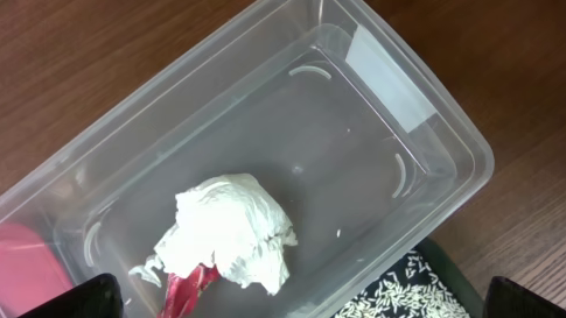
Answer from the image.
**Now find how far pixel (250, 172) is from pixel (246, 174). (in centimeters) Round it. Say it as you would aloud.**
Three centimetres.

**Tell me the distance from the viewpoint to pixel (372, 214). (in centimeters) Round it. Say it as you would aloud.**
Thirty-two centimetres.

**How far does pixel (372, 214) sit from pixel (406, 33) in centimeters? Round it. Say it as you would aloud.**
Seventeen centimetres.

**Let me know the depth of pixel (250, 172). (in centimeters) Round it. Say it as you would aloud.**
Thirty-four centimetres.

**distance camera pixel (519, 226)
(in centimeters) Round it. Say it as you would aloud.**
Thirty-two centimetres.

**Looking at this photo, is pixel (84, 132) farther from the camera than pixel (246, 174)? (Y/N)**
N.

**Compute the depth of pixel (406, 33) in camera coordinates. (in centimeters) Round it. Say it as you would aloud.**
Thirty-five centimetres.

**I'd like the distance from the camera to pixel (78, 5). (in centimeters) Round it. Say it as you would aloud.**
Thirty-eight centimetres.

